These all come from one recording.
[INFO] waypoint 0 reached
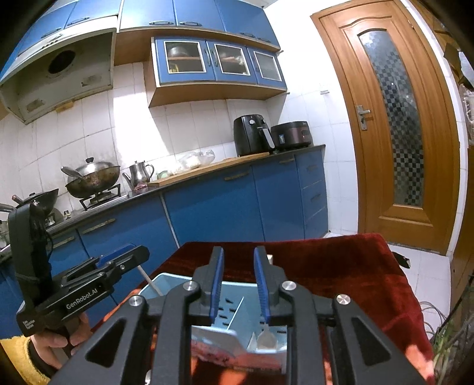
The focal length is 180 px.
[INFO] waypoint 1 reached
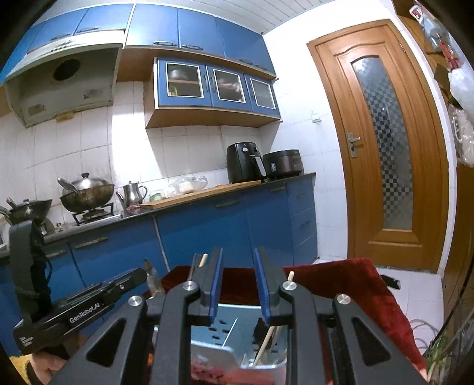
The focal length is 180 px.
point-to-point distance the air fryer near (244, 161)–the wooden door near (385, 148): 1022 millimeters
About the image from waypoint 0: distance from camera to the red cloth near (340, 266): 299 millimeters
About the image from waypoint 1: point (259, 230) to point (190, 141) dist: 834 millimeters
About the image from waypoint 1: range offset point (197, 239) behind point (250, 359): 594 millimeters
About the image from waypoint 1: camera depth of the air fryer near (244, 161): 1198 millimeters
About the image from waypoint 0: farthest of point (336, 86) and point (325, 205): Point (325, 205)
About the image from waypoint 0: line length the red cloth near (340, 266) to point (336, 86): 1326 millimeters
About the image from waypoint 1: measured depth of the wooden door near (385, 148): 896 millimeters
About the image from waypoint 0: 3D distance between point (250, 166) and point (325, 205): 869 millimeters
